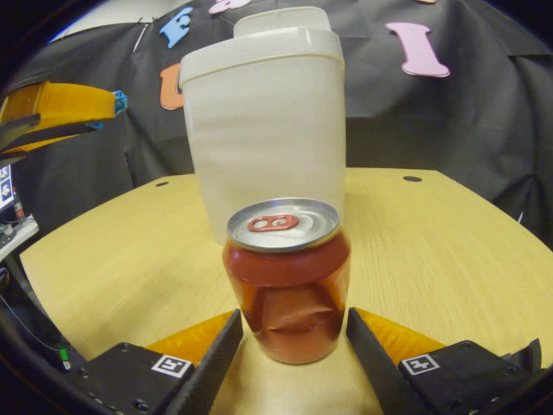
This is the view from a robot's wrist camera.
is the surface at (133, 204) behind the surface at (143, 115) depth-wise no
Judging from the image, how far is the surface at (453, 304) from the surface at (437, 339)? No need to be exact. 5 cm
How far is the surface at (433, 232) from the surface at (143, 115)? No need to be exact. 122 cm
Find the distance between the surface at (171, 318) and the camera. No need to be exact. 16 cm
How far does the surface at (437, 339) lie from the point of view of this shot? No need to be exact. 10 cm
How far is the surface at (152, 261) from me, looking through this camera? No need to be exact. 27 cm
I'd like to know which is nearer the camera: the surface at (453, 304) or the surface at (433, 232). the surface at (453, 304)
